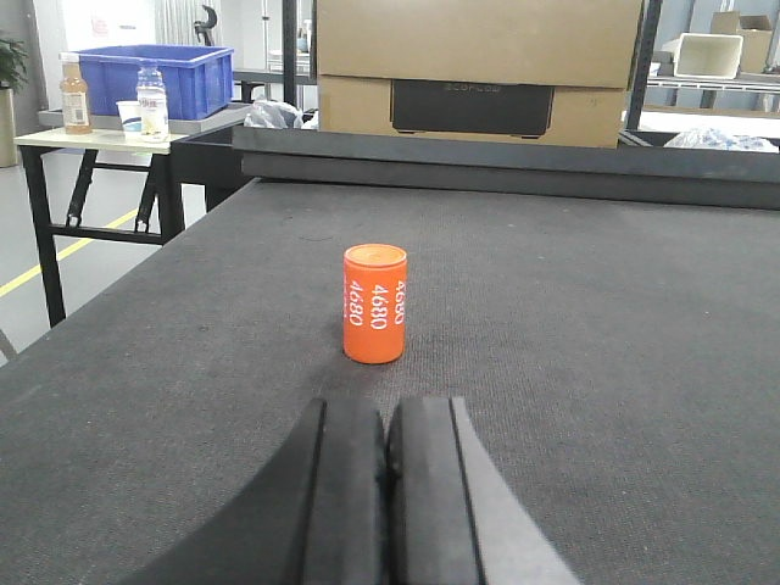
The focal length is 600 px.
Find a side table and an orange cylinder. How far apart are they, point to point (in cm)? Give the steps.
Side table: at (85, 140), depth ≈ 143.8 cm
Orange cylinder: at (374, 304), depth ≈ 42.3 cm
Gap in the image plane ≈ 76.9 cm
Depth gap = 143.8 - 42.3 = 101.5 cm
Straight-line distance = √(gap in the image plane² + depth gap²) = √(76.9² + 101.5²) = 127.3 cm
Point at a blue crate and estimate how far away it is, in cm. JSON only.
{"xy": [193, 85], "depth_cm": 153.1}
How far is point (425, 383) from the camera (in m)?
0.422
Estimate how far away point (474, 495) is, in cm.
8.3
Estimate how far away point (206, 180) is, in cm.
137.9
